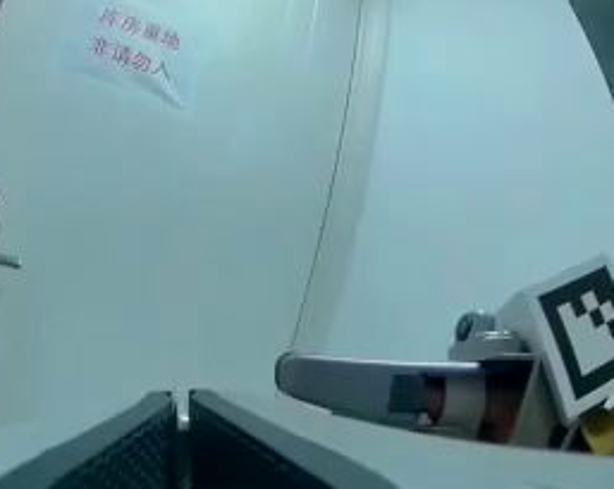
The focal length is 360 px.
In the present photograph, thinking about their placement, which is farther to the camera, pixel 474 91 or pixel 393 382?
pixel 474 91

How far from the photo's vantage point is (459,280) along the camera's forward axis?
0.814 meters

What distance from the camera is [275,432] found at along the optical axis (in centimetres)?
8.8

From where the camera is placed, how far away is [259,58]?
0.829 meters

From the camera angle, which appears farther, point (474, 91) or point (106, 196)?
point (474, 91)

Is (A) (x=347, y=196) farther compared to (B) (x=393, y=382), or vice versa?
(A) (x=347, y=196)

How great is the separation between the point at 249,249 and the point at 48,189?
47.0cm

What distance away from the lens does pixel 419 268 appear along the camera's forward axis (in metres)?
0.858

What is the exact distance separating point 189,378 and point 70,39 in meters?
0.811

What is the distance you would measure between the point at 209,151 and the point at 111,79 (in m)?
0.268

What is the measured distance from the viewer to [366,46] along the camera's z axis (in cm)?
99.8

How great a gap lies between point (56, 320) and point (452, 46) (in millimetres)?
1141

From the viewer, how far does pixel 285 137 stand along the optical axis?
0.885 meters

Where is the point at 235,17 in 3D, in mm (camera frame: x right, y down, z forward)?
(-140, -555, 785)

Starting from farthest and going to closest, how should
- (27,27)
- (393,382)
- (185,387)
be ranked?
(185,387)
(27,27)
(393,382)

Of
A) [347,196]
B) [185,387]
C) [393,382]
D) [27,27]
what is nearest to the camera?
[393,382]

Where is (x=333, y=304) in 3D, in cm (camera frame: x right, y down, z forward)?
(6.7, 14.7, 92.7)

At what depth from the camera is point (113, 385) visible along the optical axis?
2.227 ft

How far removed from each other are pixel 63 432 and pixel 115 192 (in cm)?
68.5

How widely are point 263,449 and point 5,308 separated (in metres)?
0.727

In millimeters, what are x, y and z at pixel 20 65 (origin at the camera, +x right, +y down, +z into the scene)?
(-540, -368, 506)

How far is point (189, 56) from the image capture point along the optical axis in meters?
0.724

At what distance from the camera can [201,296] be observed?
0.785 meters
